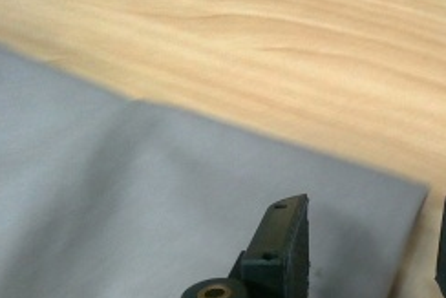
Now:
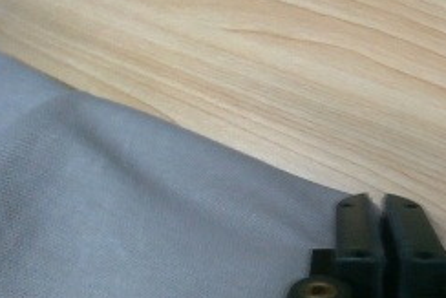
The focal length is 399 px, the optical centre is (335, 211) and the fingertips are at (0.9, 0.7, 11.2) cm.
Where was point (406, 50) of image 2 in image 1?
[411, 57]
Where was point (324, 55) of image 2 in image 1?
[342, 65]
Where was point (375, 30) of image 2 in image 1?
[384, 43]
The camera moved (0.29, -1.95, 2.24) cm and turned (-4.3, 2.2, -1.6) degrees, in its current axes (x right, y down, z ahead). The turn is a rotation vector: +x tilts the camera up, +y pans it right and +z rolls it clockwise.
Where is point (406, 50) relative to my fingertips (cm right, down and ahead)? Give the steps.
Same point in image 1: (411, 57)
Lens distortion: small
With the camera's turn undone = (411, 57) rotated by (4.3, -2.2, 1.6) degrees = (402, 25)
Shift in y = 25 − 50 = -25 px
Pixels from centre = 25 − 211 = -186 px
Depth = (focal length × move down − pixels from centre × move ahead) / shift = (399 × (-1.95) − (-186) × 2.24) / (-25) = (-778.05 − (-416.64)) / (-25) = -361.41 / (-25) = 14.5 cm
Right of the camera = (x − centre x) × depth / focal length = (406 − 335) × 14.5 / 399 = 2.6 cm
Down from the camera = (y − centre y) × depth / focal length = (50 − 211) × 14.5 / 399 = -5.9 cm
From the fingertips = (right, down, depth) − fingertips = (2.6, -5.9, 14.5) − (0.9, 0.7, 11.2) = (1.7, -6.6, 3.3) cm
Between the fingers? no
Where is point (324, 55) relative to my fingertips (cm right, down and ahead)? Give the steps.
Same point in image 1: (342, 65)
Lens distortion: small
With the camera's turn undone = (342, 65) rotated by (4.3, -2.2, 1.6) degrees = (331, 30)
Shift in y = 30 − 55 = -25 px
Pixels from centre = 30 − 211 = -181 px
Depth = (focal length × move down − pixels from centre × move ahead) / shift = (399 × (-1.95) − (-181) × 2.24) / (-25) = (-778.05 − (-405.44)) / (-25) = -372.61 / (-25) = 14.9 cm
Right of the camera = (x − centre x) × depth / focal length = (324 − 335) × 14.9 / 399 = -0.4 cm
Down from the camera = (y − centre y) × depth / focal length = (55 − 211) × 14.9 / 399 = -5.8 cm
From the fingertips = (right, down, depth) − fingertips = (-0.4, -5.8, 14.9) − (0.9, 0.7, 11.2) = (-1.3, -6.5, 3.7) cm
Between the fingers? no
